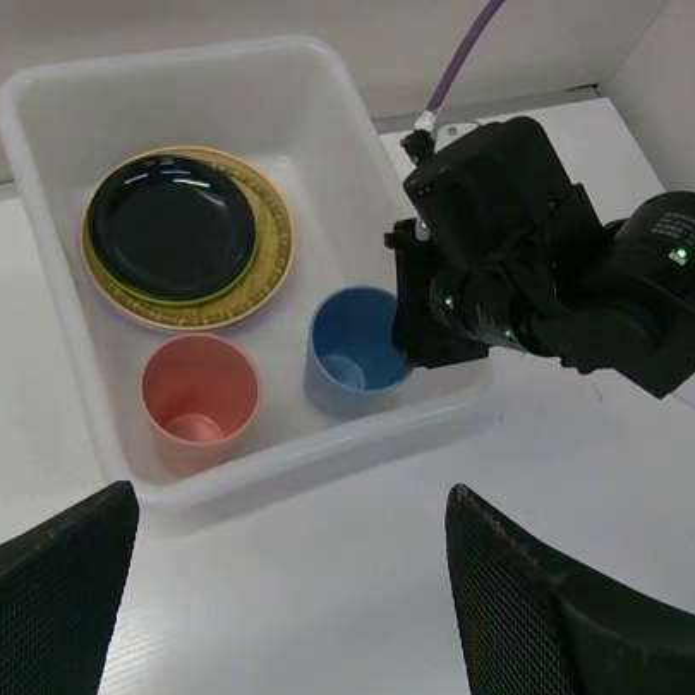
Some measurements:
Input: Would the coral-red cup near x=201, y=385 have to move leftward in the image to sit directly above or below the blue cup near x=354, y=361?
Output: no
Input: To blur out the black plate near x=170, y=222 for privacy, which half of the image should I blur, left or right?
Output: left
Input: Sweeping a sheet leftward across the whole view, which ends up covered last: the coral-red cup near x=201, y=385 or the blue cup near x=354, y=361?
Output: the coral-red cup
